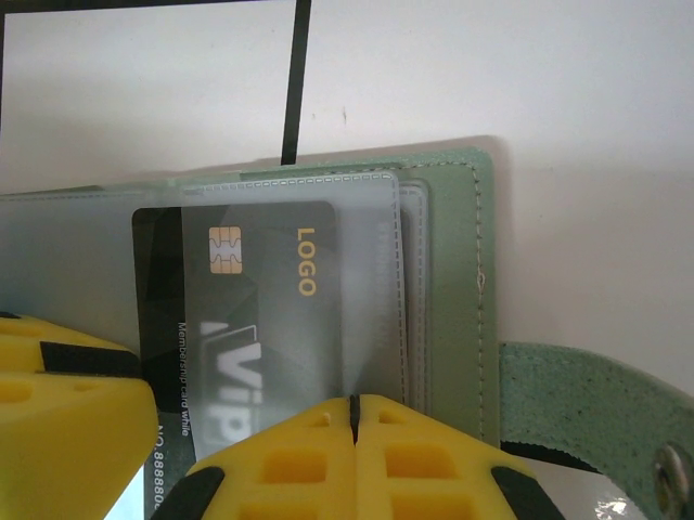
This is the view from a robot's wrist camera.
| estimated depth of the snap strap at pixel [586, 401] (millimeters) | 86 |
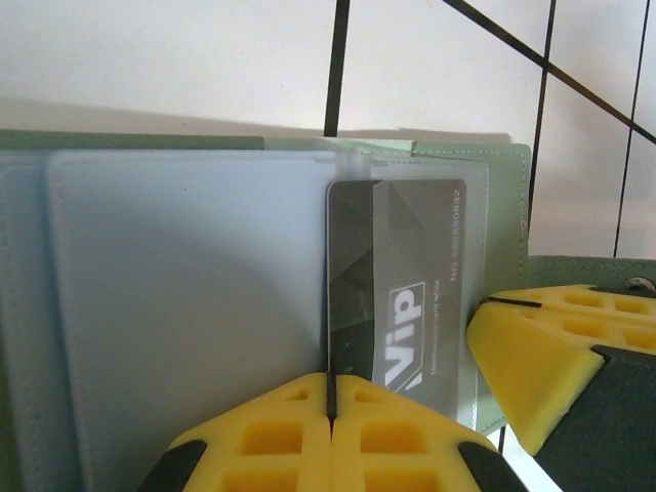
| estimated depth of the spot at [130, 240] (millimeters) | 66 |
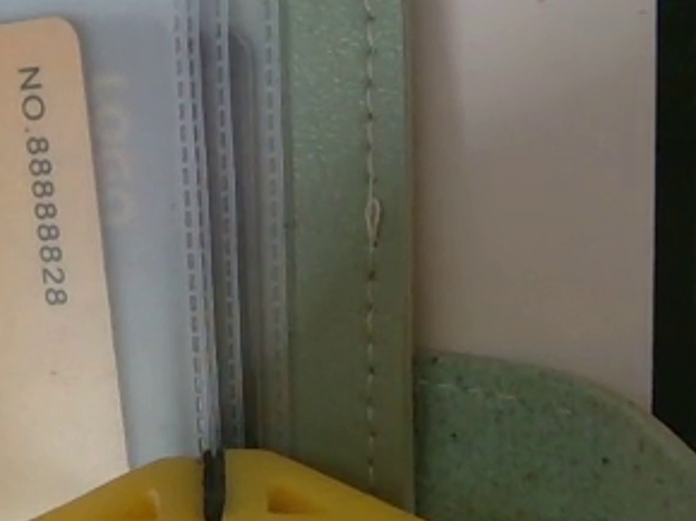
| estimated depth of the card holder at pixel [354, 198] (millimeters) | 90 |
